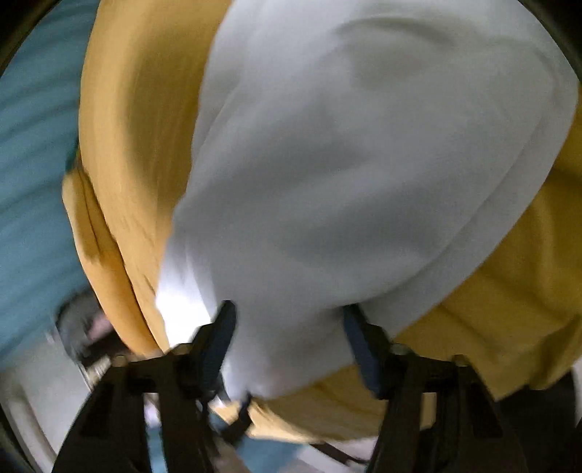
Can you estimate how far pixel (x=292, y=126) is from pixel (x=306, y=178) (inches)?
Pixel (x=306, y=178) and pixel (x=292, y=126) are 1.2 in apart.
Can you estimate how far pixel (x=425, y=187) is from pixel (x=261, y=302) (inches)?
Pixel (x=261, y=302) and pixel (x=425, y=187) are 4.8 in apart.
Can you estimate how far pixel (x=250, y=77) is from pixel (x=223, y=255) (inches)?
Pixel (x=223, y=255) and pixel (x=250, y=77) are 4.8 in apart.
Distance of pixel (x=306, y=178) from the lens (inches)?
From where the picture was taken, pixel (x=306, y=178) is about 4.6 in away.
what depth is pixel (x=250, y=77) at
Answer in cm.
From the viewpoint of this photo, pixel (x=250, y=77) is 11.2 cm away.
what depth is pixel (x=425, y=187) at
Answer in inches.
Along the camera's viewing axis, pixel (x=425, y=187) is 3.5 in out.
